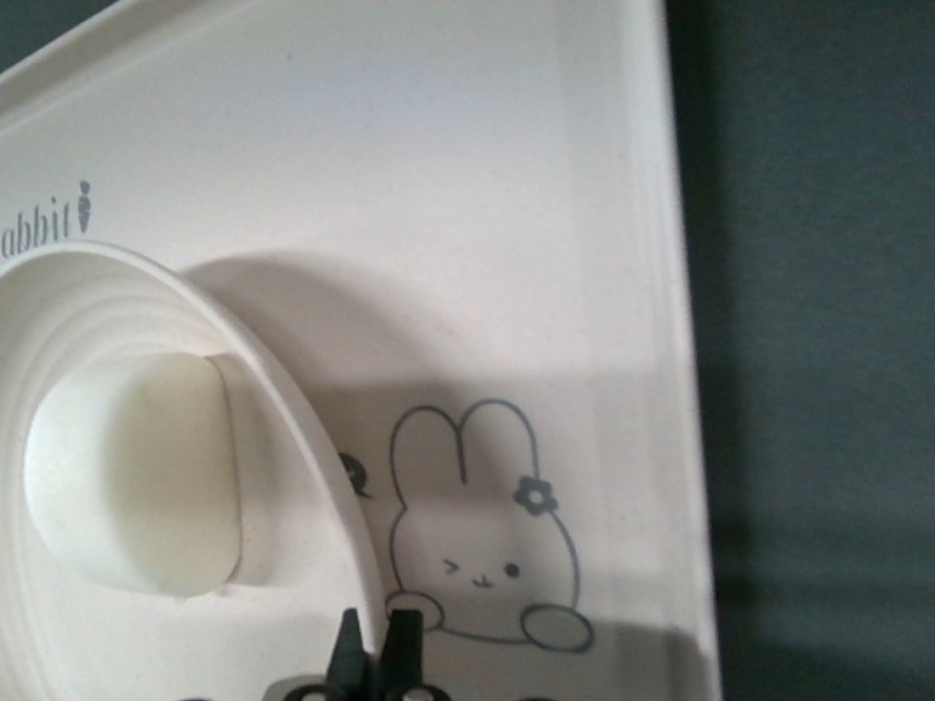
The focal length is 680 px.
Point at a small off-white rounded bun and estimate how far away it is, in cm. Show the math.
Pixel: (131, 466)
Edge pixels: (121, 360), (140, 590)
Span in pixels = √((140 - 121)² + (590 - 360)²) = 231 px
True span ≈ 5.3 cm
Distance from the camera = focal length · true span / span in pixels = 680 · 5.3 / 231 = 15.6 cm
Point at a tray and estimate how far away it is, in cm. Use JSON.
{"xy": [426, 192], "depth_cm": 16.0}
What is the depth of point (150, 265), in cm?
15.7
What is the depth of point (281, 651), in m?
0.180
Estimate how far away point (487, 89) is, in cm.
15.0
